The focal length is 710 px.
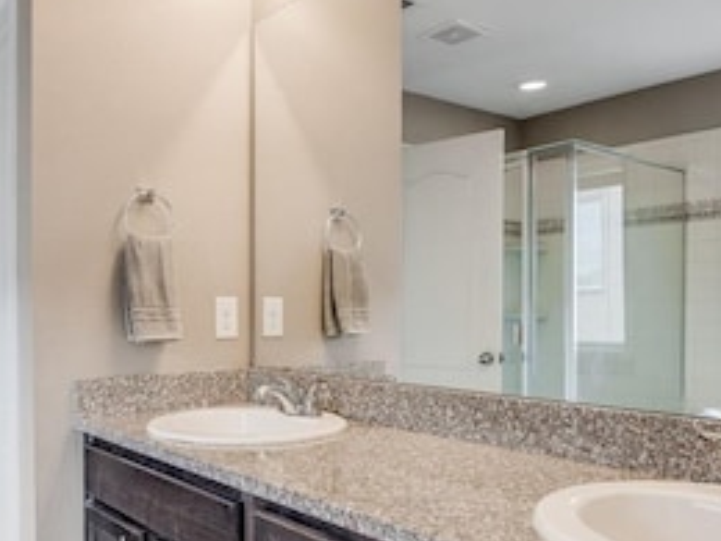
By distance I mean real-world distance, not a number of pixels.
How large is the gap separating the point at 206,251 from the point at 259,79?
0.54 meters

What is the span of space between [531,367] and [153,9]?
1.35 m

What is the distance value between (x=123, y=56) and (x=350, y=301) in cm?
89

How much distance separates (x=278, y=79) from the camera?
2.08 m

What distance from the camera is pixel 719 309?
4.23ft

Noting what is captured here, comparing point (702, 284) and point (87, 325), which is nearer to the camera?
point (702, 284)

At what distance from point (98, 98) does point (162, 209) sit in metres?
0.33

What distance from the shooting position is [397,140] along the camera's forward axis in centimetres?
181

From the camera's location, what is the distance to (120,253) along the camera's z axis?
1.81m

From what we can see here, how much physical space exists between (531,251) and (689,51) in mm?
466

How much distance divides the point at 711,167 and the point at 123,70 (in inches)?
53.9

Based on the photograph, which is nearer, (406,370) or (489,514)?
(489,514)

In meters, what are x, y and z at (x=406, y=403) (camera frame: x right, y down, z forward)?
(0.09, 0.32, 1.72)

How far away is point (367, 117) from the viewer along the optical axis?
189 centimetres

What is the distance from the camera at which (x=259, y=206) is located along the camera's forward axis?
6.88ft

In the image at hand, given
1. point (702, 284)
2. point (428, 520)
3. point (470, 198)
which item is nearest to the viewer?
point (428, 520)

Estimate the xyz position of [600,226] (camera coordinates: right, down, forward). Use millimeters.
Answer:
(451, -83, 1482)

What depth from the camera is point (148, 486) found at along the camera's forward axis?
4.85 ft

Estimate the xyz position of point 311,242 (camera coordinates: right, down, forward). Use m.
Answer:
(-0.15, -0.07, 1.98)

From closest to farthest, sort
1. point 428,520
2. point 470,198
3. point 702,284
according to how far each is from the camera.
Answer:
point 428,520 → point 702,284 → point 470,198

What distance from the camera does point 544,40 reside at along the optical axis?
1.58m

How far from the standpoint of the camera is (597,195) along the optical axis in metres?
1.49

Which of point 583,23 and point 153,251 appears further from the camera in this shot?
point 153,251
